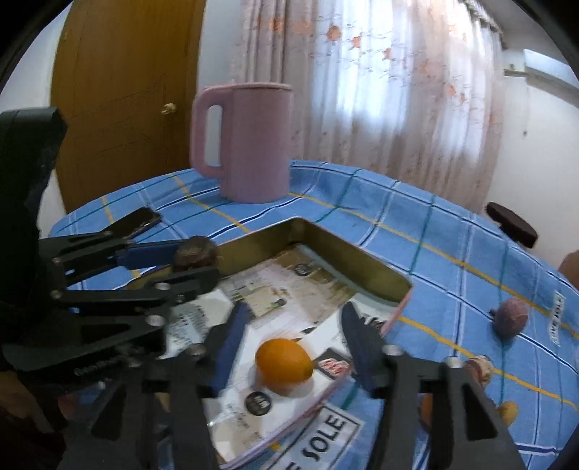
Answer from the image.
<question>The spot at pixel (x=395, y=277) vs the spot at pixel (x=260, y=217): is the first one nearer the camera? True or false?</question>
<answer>True.</answer>
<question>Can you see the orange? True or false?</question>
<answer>True.</answer>
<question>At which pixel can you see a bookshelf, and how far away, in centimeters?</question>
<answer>I can't see the bookshelf here.</answer>
